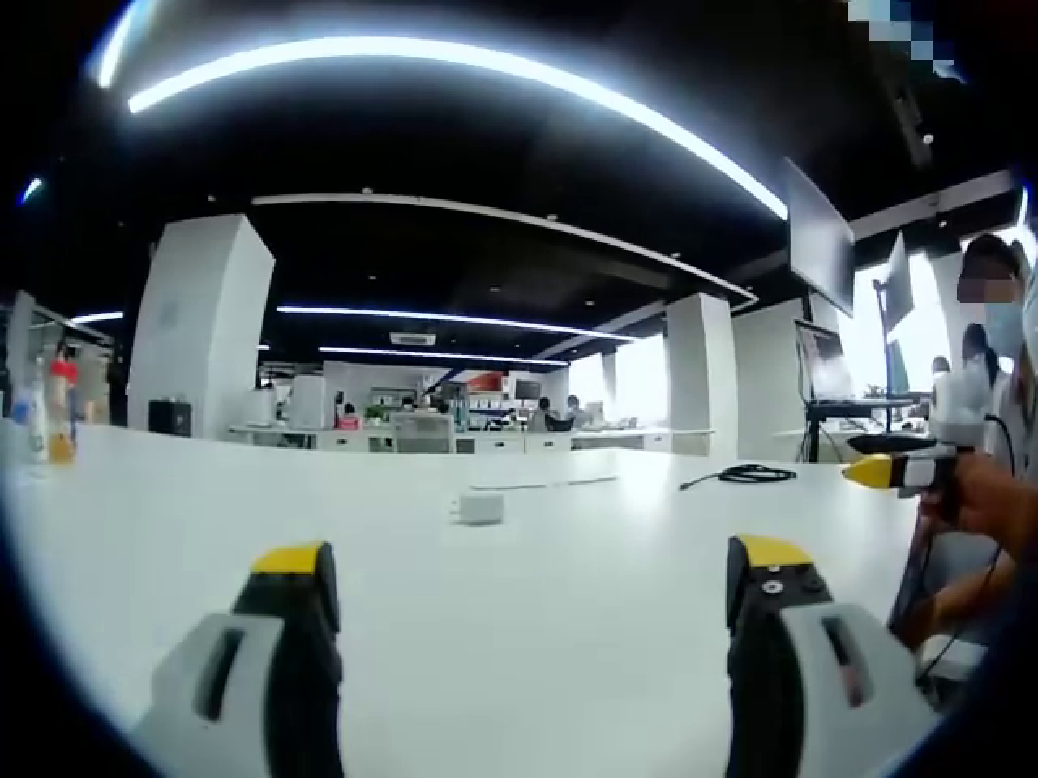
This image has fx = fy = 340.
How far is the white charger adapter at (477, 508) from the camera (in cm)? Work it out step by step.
Actual size ≈ 5.1 cm
Endpoints: (459, 508), (503, 508)
Size in pixels = 503 - 459 = 44 px
Depth = focal length · actual size / size in pixels = 340 · 5.1 / 44 = 39.4 cm
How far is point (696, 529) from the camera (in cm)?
31.7
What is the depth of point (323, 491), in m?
0.470
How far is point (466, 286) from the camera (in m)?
4.334
